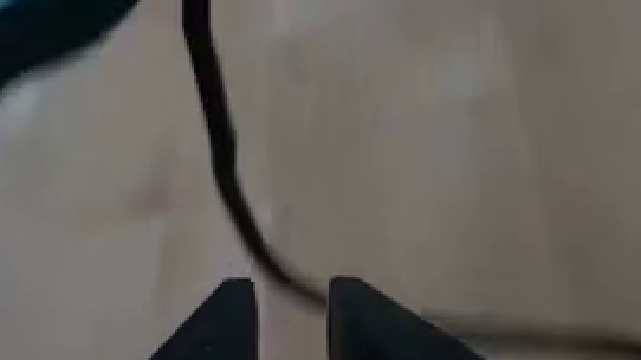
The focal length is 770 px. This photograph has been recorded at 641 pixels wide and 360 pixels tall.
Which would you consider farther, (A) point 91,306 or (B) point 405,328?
(A) point 91,306

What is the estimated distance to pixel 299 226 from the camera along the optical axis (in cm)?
24.9

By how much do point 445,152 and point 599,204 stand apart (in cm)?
4.8

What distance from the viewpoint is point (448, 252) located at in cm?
22.2

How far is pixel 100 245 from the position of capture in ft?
0.930

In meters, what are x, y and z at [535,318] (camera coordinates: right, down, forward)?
(0.053, 0.035, 0.202)

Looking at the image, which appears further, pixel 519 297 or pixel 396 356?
pixel 519 297

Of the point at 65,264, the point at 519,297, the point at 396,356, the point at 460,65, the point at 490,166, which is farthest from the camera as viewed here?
the point at 65,264

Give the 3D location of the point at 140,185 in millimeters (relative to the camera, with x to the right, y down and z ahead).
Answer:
(-70, 2, 292)

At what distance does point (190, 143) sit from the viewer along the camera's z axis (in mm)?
293

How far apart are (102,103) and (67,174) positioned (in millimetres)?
37

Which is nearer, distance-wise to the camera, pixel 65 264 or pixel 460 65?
pixel 460 65

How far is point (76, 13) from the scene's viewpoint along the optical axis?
8.5 cm

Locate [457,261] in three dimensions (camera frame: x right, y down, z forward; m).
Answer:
(0.037, 0.022, 0.219)

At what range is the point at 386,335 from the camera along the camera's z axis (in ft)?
0.285

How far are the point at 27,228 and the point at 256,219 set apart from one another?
112 millimetres

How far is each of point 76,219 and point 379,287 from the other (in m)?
0.136

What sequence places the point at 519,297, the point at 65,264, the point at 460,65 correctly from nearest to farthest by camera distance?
1. the point at 519,297
2. the point at 460,65
3. the point at 65,264

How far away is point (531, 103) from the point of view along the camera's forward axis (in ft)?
0.778

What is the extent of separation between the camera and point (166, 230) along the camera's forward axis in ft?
0.894

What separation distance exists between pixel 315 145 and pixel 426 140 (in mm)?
39

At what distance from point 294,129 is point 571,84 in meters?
0.090

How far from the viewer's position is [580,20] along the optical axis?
24.6cm
